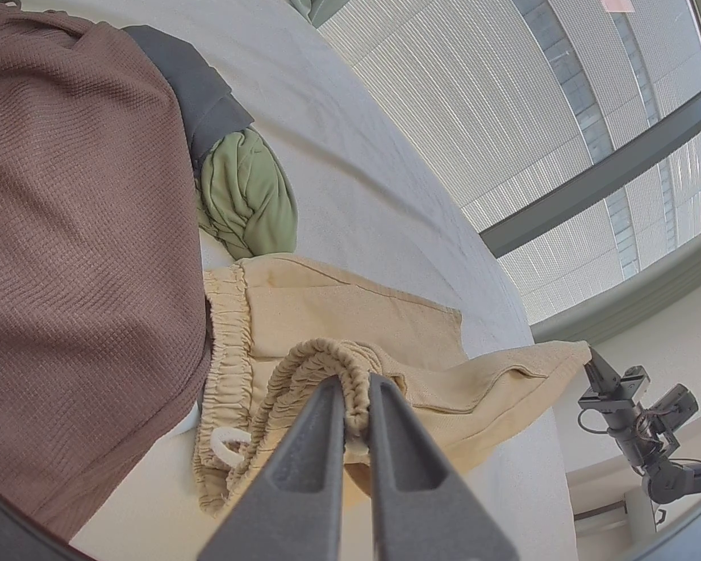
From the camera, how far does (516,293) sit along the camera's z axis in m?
1.504

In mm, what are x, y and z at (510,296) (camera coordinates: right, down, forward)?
(731, 92, 1269)

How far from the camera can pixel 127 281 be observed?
0.409 feet

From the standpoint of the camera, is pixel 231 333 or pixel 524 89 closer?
pixel 231 333

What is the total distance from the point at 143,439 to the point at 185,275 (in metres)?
0.091

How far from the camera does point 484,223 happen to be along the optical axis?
4.789 ft

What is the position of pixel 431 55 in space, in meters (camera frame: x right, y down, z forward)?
(0.322, -0.856, 0.907)

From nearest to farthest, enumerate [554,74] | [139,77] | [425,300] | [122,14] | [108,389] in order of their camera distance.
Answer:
1. [108,389]
2. [139,77]
3. [122,14]
4. [425,300]
5. [554,74]

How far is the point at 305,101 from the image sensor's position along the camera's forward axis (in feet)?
1.458

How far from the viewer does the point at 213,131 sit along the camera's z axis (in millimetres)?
201

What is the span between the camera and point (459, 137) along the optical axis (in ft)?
3.764

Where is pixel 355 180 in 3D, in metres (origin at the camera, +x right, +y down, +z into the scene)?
(0.009, -0.165, 0.469)

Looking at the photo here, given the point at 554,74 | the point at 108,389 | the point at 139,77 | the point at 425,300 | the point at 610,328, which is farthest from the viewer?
the point at 610,328

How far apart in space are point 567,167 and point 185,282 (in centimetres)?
163.0

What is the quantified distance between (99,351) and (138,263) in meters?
0.049

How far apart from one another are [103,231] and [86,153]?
0.044m

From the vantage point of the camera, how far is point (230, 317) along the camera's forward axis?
180mm

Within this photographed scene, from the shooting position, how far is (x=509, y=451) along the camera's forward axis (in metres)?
0.508

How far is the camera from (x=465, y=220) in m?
1.217

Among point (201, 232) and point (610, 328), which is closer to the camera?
point (201, 232)

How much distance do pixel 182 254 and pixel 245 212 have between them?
78 millimetres

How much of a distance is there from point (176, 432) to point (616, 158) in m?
1.789
